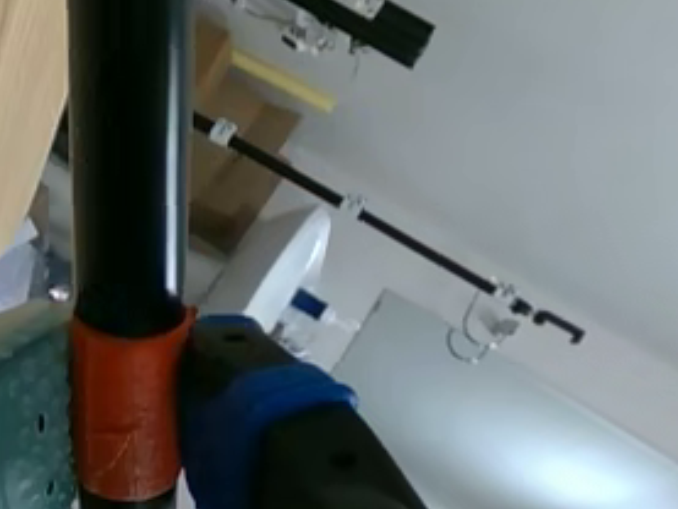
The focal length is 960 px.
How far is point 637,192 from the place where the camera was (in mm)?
1963

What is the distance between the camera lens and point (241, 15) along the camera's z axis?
6.953ft

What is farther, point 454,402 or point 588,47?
point 454,402

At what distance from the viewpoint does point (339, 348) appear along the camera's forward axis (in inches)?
95.42

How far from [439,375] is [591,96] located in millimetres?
885

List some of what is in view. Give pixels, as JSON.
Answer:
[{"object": "black rod", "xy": [135, 30]}]

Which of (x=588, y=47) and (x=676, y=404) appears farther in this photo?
(x=676, y=404)

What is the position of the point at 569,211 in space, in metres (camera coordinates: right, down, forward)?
(0.489, -0.089, 2.147)

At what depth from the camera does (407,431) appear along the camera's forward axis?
2392mm

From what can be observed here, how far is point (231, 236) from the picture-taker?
2.34m

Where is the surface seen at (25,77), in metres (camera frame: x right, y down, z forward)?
(-0.133, -0.075, 0.399)

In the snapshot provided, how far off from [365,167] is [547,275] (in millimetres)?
518

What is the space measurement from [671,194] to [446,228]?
2.280ft

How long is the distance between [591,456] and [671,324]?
376mm

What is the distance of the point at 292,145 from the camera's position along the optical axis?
2.52m

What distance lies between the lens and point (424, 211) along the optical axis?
2.49 metres

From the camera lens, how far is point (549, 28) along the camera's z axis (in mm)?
1711
